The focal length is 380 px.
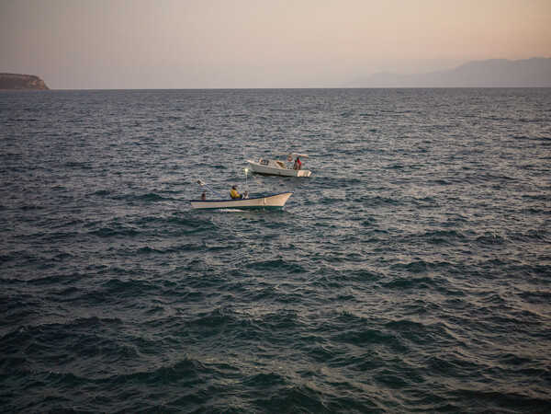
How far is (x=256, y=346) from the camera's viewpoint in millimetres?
15992

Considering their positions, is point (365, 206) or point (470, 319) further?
point (365, 206)

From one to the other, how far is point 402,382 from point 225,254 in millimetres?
13955

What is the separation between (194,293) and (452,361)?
40.9 ft

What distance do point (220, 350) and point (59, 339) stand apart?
7078mm

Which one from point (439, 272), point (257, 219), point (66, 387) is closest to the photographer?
point (66, 387)

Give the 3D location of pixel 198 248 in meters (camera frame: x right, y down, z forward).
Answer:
(-5.19, 2.83, 25.81)

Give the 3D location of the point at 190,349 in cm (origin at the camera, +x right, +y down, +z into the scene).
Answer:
(-351, 586, 1577)

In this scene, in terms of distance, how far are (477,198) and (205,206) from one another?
24.9 metres

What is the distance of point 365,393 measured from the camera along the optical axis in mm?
13422

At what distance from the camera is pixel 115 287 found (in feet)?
67.8

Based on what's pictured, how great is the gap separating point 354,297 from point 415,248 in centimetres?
780

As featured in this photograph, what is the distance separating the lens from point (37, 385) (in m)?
13.8

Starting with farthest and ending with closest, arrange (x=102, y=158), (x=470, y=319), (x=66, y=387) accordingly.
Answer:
(x=102, y=158)
(x=470, y=319)
(x=66, y=387)

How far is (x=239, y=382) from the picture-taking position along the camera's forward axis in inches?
552

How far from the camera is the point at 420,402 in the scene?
13.0 m

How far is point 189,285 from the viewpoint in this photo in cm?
2097

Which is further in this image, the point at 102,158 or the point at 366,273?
the point at 102,158

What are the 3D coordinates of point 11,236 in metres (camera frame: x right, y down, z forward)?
(-18.66, 2.11, 26.97)

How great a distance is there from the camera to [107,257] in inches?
961

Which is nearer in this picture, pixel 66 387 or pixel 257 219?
pixel 66 387

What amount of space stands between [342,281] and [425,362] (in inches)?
271

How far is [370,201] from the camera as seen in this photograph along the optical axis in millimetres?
35469
